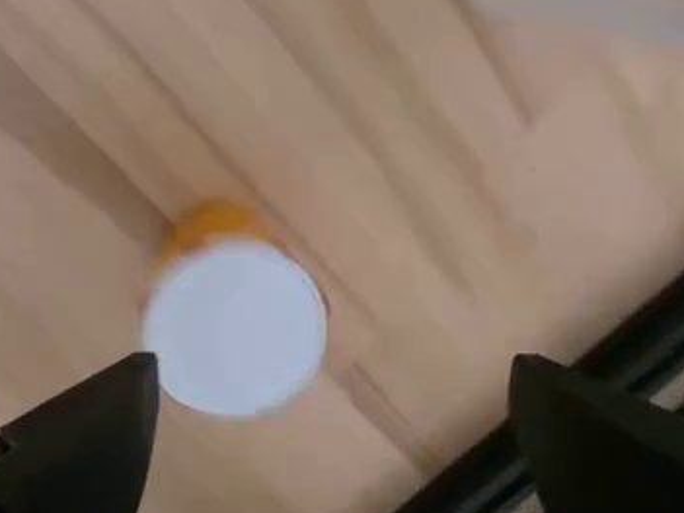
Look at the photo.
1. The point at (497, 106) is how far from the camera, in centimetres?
24 cm.
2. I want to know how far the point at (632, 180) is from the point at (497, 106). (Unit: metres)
0.07 m.
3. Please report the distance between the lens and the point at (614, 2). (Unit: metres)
0.23 m.
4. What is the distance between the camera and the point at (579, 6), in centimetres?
22 cm.
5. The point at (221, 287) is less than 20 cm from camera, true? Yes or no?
Yes.
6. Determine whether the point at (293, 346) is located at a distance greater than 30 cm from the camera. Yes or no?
No.
